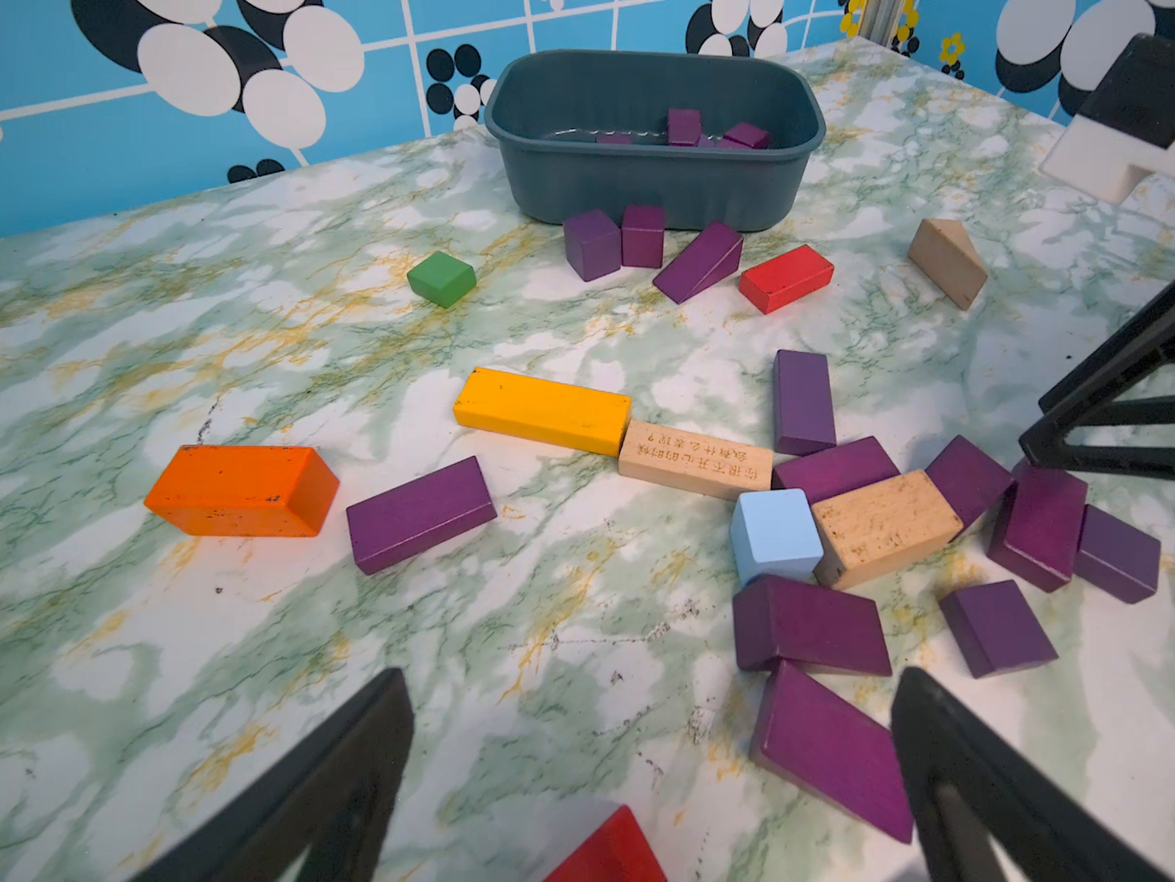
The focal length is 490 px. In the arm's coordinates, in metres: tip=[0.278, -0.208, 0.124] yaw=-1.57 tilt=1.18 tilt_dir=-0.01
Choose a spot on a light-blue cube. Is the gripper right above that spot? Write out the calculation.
Light-blue cube: pixel (776, 543)
Spot straight below the gripper: (631, 775)
Gap right in the picture ≈ 0.059 m
Gap up in the picture ≈ 0.071 m
Picture right, in the arm's axes = (cos(yaw), sin(yaw)) = (cos(-1.57), sin(-1.57)) = (0.001, -1.000)
Picture up, in the arm's axes = (-sin(yaw), cos(yaw)) = (1.000, 0.001)
Move = gap right * picture right + gap up * picture up = 0.059 * (0.001, -1.000) + 0.071 * (1.000, 0.001) = (0.071, -0.059) m
Goal = tip + move = (0.278, -0.208) + (0.071, -0.059) = (0.349, -0.267) m
Distance to move = sqrt(0.071^2 + (-0.059)^2) = 0.092 m
Lined up (within 0.02 m)? 0.092 >= 0.02, so no
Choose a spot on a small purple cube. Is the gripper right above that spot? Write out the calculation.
Small purple cube: pixel (1119, 556)
Spot straight below the gripper: (631, 775)
Gap right in the picture ≈ 0.217 m
Gap up in the picture ≈ 0.074 m
Picture right, in the arm's axes = (cos(yaw), sin(yaw)) = (cos(-1.57), sin(-1.57)) = (0.001, -1.000)
Picture up, in the arm's axes = (-sin(yaw), cos(yaw)) = (1.000, 0.001)
Move = gap right * picture right + gap up * picture up = 0.217 * (0.001, -1.000) + 0.074 * (1.000, 0.001) = (0.074, -0.217) m
Goal = tip + move = (0.278, -0.208) + (0.074, -0.217) = (0.352, -0.425) m
Distance to move = sqrt(0.074^2 + (-0.217)^2) = 0.229 m
Lined up (within 0.02 m)? 0.229 >= 0.02, so no
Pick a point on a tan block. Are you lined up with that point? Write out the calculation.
Tan block: pixel (889, 522)
Spot straight below the gripper: (631, 775)
Gap right in the picture ≈ 0.110 m
Gap up in the picture ≈ 0.082 m
Picture right, in the arm's axes = (cos(yaw), sin(yaw)) = (cos(-1.57), sin(-1.57)) = (0.001, -1.000)
Picture up, in the arm's axes = (-sin(yaw), cos(yaw)) = (1.000, 0.001)
Move = gap right * picture right + gap up * picture up = 0.110 * (0.001, -1.000) + 0.082 * (1.000, 0.001) = (0.082, -0.110) m
Goal = tip + move = (0.278, -0.208) + (0.082, -0.110) = (0.360, -0.318) m
Distance to move = sqrt(0.082^2 + (-0.110)^2) = 0.137 m
Lined up (within 0.02 m)? 0.137 >= 0.02, so no
